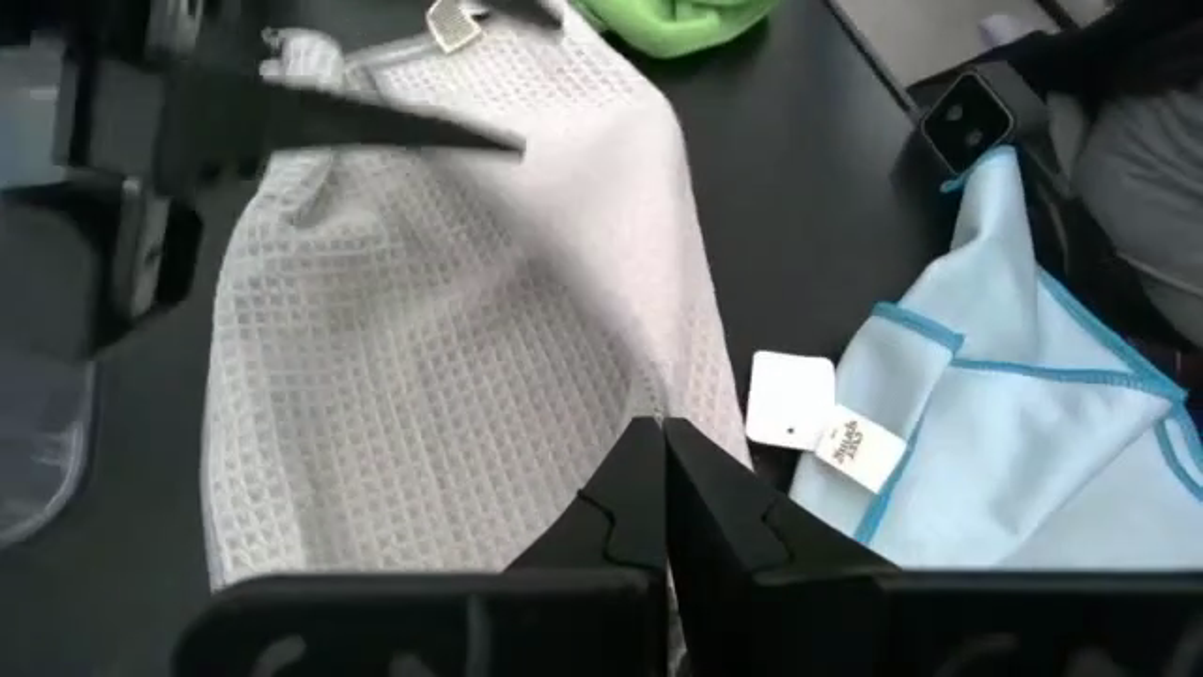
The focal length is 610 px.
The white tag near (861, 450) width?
That'd be about 3.2 cm.
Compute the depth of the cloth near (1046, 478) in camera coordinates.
It's roughly 24.3 cm from the lens.
